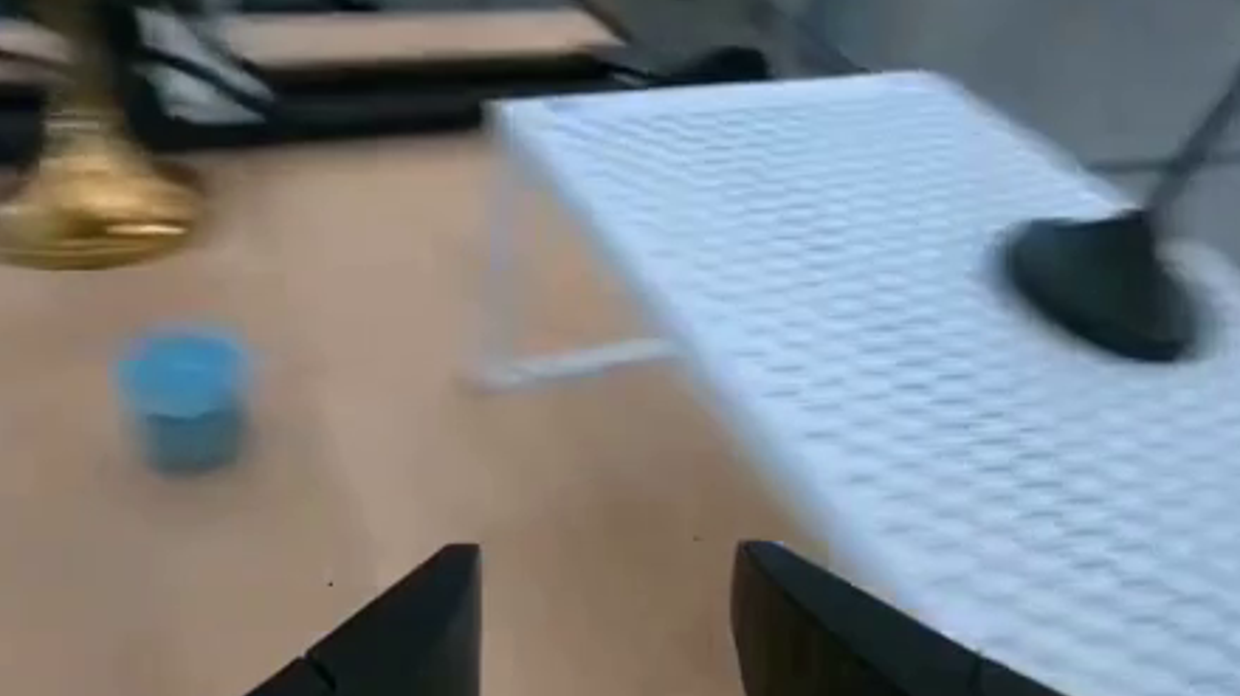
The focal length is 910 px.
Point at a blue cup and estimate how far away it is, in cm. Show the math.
Pixel: (184, 370)
Endpoints: (184, 331), (184, 471)
Apparent size = 471 - 331 = 140 px
Actual size ≈ 5.7 cm
Depth = focal length * actual size / apparent size = 910 * 5.7 / 140 = 37.0 cm
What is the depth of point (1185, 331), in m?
0.276
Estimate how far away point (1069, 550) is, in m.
0.215
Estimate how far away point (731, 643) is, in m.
0.346
